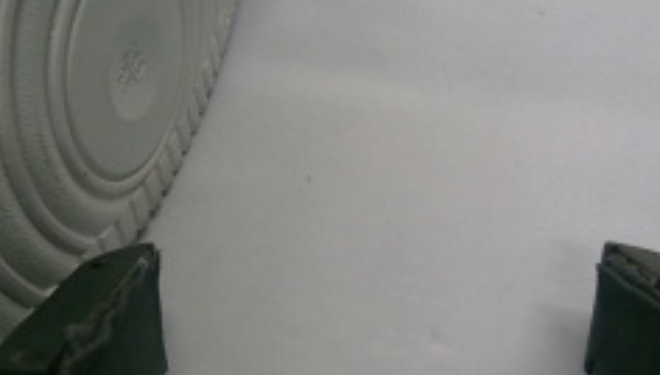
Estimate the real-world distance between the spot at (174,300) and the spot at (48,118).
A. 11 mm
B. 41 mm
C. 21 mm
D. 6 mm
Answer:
B.
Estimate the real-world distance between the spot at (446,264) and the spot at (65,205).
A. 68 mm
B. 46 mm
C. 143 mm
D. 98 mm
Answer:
A.
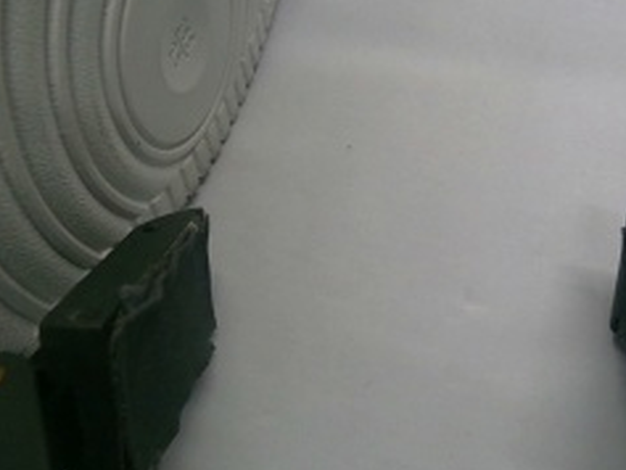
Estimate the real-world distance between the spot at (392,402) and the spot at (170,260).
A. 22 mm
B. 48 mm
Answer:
B.
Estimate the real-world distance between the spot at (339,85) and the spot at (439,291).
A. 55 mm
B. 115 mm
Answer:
A.
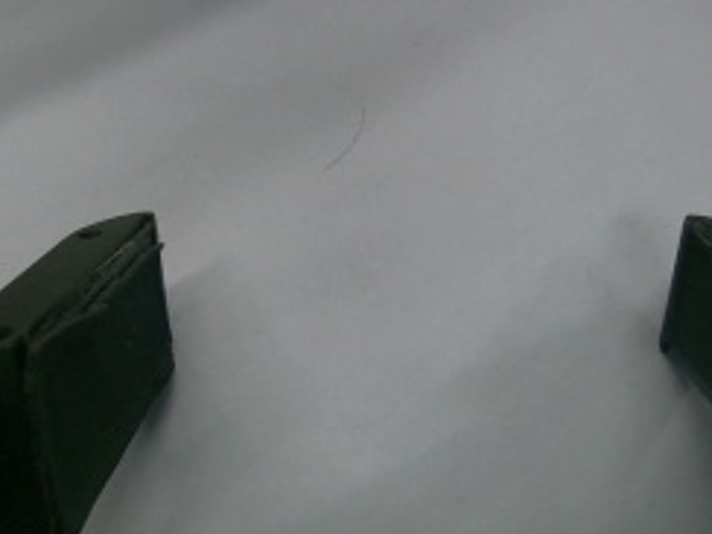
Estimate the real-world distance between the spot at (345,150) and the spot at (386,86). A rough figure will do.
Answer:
17 mm
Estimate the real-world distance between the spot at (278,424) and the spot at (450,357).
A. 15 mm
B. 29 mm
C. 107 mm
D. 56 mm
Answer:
B.
